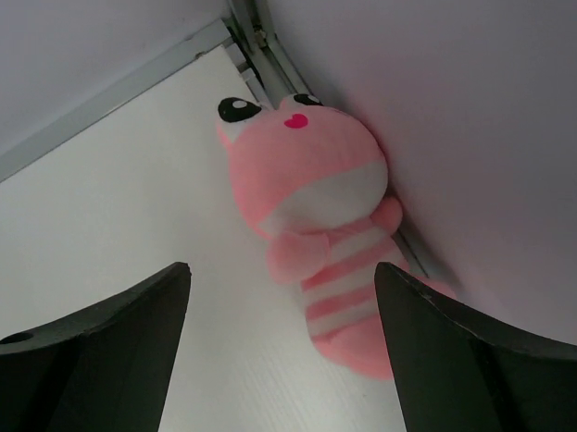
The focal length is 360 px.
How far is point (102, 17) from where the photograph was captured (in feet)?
0.873

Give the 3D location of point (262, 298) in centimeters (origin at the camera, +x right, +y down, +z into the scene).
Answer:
(-2.1, 6.6, 28.8)

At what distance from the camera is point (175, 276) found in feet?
0.422

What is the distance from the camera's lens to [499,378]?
6.3 cm

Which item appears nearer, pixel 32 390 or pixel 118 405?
pixel 32 390

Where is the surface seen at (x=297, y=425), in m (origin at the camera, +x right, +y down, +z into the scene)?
(0.007, 0.161, 0.274)

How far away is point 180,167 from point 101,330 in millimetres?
245

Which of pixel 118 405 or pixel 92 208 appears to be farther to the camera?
pixel 92 208

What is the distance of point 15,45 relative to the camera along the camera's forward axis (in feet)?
0.826

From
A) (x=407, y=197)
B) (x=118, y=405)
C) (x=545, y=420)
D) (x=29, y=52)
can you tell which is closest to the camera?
(x=545, y=420)

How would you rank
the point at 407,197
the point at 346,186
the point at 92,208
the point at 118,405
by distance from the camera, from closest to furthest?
the point at 118,405
the point at 346,186
the point at 407,197
the point at 92,208

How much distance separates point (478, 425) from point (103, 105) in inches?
13.98

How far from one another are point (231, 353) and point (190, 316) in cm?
4.4

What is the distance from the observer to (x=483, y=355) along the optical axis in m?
0.068

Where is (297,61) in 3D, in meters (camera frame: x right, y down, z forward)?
(0.008, -0.127, 0.297)

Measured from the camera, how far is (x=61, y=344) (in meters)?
0.068

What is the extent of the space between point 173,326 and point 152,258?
190mm

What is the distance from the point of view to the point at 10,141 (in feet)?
1.063

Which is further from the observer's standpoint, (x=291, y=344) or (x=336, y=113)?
(x=291, y=344)

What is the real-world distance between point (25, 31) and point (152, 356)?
25.9 cm

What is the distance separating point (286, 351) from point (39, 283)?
0.222 m

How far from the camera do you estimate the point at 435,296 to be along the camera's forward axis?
0.104 metres

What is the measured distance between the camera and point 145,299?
4.04 inches
